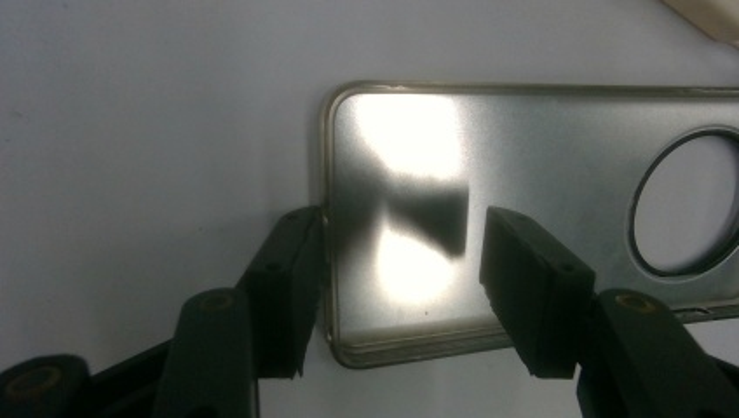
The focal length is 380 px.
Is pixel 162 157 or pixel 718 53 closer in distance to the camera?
pixel 162 157

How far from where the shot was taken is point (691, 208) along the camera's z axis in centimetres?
13.5

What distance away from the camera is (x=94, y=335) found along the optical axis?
0.332 ft

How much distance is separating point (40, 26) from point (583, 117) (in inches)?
5.53

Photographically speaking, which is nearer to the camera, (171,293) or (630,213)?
(171,293)

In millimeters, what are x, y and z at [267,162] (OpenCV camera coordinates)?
(-26, -12, 98)

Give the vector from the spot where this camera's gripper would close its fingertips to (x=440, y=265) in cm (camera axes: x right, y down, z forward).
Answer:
(1.3, 1.1, 0.5)

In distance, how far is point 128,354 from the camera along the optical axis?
4.12 inches

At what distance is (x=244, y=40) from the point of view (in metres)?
0.090

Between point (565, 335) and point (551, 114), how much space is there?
7.1 centimetres

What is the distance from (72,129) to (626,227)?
0.544 ft

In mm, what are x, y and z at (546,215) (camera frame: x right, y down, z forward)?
(57, 2, 122)

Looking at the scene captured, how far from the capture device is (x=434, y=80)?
102 millimetres

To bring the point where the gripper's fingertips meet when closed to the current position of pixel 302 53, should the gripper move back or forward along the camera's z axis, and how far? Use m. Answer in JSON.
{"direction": "back", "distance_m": 0.019}

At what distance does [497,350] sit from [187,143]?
116 mm

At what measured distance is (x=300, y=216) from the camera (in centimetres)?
9.6

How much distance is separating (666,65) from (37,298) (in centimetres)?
19.1

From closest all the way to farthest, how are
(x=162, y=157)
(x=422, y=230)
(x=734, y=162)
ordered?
(x=162, y=157), (x=422, y=230), (x=734, y=162)

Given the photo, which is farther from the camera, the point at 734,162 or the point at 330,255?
the point at 734,162

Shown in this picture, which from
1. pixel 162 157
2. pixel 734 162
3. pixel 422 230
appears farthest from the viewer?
pixel 734 162

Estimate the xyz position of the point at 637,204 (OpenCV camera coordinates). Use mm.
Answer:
(92, -1, 129)

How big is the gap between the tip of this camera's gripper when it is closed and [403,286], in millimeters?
18

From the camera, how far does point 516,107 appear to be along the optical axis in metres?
0.110

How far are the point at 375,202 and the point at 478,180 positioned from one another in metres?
0.032

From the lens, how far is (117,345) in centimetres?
10.3

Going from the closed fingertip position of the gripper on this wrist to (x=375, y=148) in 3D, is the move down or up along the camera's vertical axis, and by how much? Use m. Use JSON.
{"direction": "up", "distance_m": 0.023}

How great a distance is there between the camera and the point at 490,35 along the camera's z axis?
0.102m
